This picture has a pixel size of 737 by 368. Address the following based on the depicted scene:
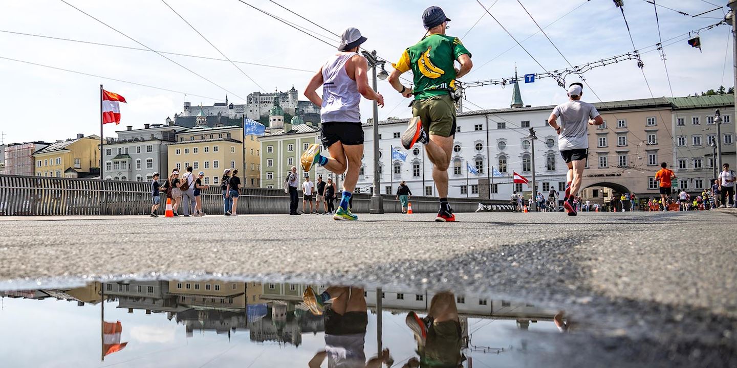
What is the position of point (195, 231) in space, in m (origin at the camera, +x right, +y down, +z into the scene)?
(-1.58, 0.43, 5.06)

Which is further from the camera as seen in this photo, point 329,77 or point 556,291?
point 329,77

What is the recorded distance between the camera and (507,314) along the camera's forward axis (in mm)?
1348

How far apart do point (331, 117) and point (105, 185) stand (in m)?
15.7

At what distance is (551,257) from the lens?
7.67ft

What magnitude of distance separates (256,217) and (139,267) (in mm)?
10716

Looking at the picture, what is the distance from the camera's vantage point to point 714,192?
89.5 ft

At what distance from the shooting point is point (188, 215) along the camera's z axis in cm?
1622

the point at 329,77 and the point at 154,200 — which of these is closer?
the point at 329,77

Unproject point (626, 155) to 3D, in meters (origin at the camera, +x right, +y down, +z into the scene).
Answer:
(35.83, -3.94, 77.06)

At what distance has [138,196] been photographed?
68.5 feet

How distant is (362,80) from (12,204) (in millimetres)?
14916

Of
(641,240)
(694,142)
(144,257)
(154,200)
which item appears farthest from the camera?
(694,142)

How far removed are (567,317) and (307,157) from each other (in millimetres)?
5835

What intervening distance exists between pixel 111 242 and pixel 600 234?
330 centimetres

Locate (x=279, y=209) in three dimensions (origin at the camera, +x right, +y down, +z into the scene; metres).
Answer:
(-4.17, 1.18, 25.95)

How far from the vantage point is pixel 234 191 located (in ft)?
56.4

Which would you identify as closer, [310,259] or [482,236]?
[310,259]

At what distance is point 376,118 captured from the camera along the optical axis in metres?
20.9

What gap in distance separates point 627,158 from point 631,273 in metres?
83.1

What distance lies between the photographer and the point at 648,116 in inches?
2997

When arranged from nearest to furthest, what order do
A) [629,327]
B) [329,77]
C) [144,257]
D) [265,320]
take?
[629,327], [265,320], [144,257], [329,77]

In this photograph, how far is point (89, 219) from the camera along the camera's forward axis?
12.6 meters
